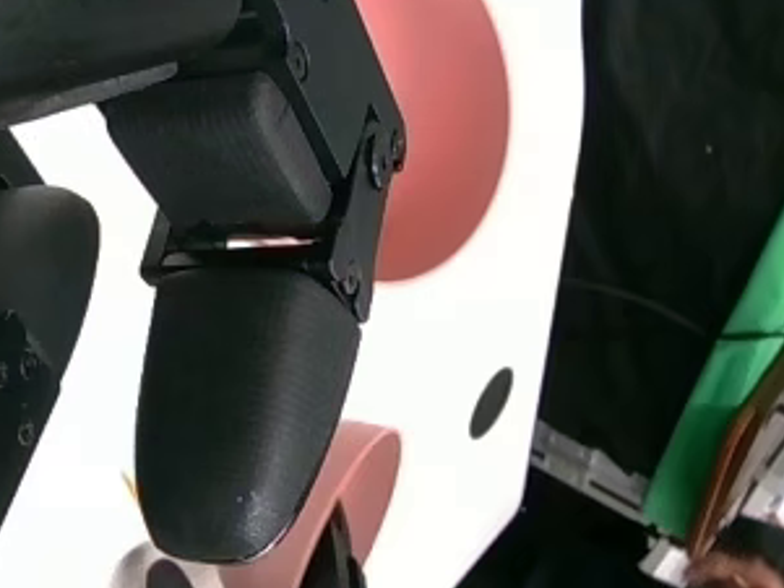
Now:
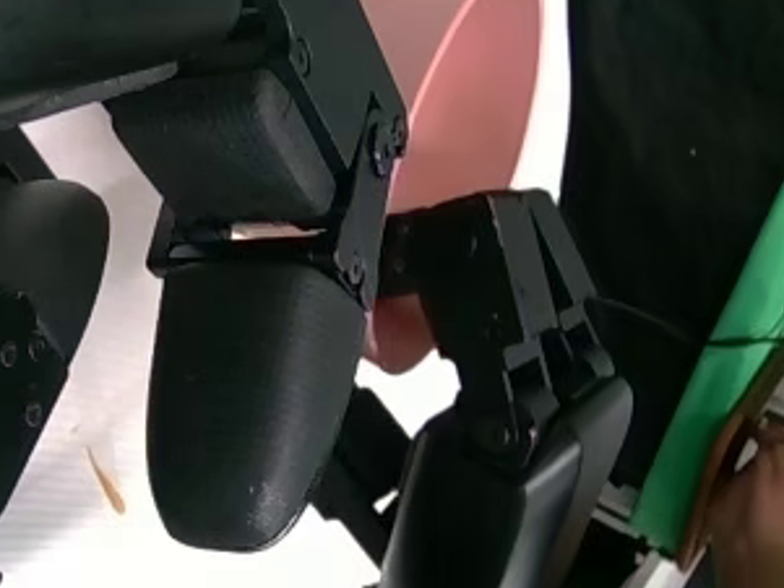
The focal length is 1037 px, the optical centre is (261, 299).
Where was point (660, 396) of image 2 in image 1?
[673, 388]
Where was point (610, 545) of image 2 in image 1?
[619, 527]
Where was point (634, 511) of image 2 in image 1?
[644, 499]
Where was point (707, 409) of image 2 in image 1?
[718, 402]
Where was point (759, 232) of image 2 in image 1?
[773, 228]
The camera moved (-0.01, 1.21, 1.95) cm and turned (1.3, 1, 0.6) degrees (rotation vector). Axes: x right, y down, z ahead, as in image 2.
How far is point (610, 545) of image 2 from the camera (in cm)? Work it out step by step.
Same point in image 1: (619, 527)
Lens distortion: small
Without the rotation = (619, 527) rotated by (-1.3, -1, -0.6) degrees = (603, 547)
Parallax in x = 603 − 610 = -7 px, too small to triangulate
Depth by eye ≈ 127.2 cm
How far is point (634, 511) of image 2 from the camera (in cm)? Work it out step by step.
Same point in image 1: (644, 499)
Lens distortion: small
Without the rotation = (644, 499) rotated by (-1.3, -1, -0.6) degrees = (627, 518)
Parallax in x = 627 − 634 = -7 px, too small to triangulate
Depth by eye ≈ 116.6 cm
